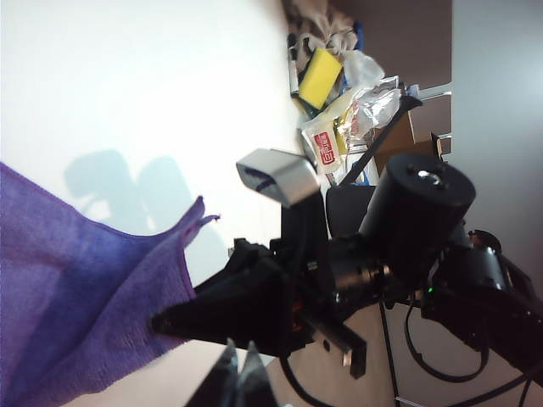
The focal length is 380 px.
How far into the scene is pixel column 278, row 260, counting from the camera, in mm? The camera is 257 mm from pixel column 278, row 260.
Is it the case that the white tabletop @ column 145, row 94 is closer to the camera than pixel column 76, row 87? no
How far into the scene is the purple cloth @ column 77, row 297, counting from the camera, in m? Around 0.280 m.
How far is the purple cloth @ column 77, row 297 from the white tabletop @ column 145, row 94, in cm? They're about 21.0 cm apart.
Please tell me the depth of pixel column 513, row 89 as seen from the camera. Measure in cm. It's roughly 329.1 cm from the lens.
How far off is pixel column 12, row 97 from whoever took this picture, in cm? Close to 26.4 cm.
